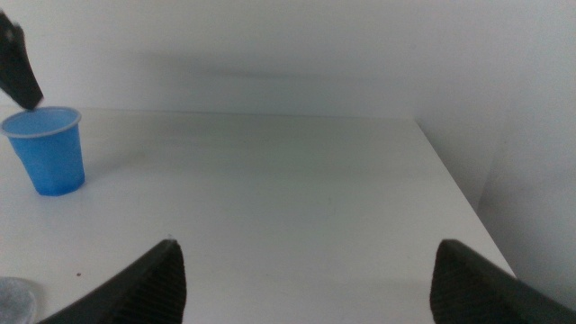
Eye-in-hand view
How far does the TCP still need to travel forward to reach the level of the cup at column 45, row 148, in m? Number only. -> 0.274
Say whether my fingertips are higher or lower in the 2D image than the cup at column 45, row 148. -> lower
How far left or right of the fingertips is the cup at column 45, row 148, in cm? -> left: 24.2
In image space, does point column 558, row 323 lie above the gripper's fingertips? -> no
